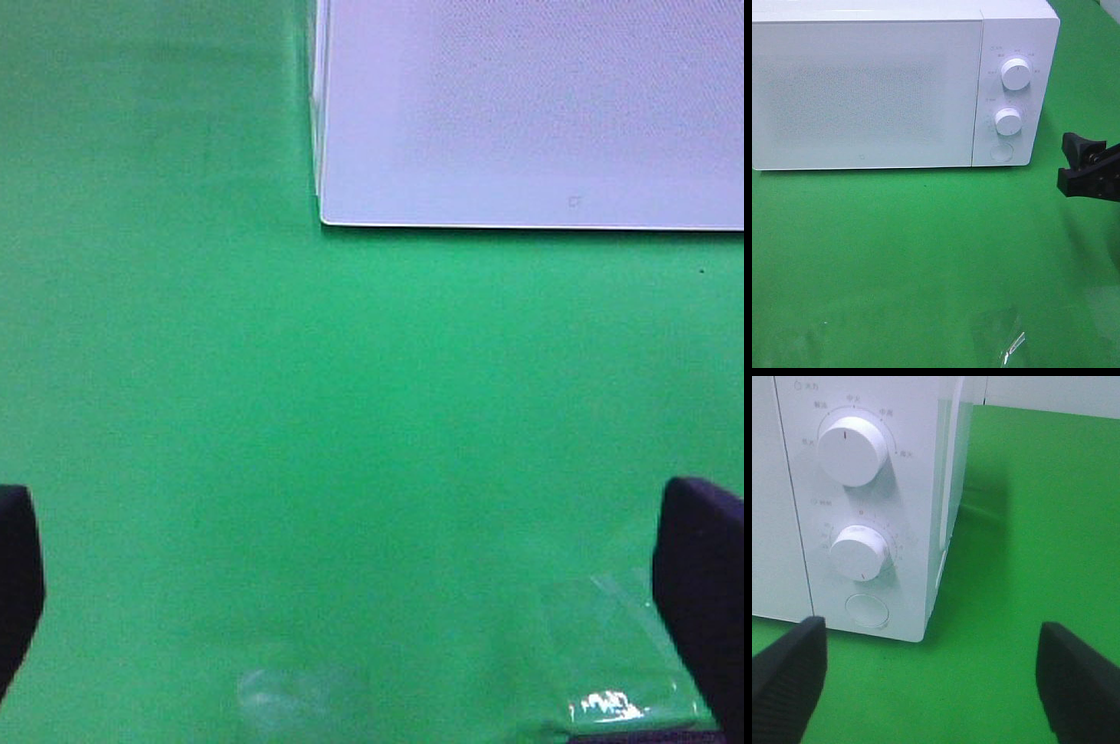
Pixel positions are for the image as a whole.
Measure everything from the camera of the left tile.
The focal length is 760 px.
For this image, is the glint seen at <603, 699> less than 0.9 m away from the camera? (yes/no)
yes

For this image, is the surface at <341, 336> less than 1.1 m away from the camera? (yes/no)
yes

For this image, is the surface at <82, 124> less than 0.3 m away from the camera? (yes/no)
no

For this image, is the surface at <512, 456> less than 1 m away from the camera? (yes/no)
yes

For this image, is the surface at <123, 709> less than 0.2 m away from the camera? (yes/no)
no

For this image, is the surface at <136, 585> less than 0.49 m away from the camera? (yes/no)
yes

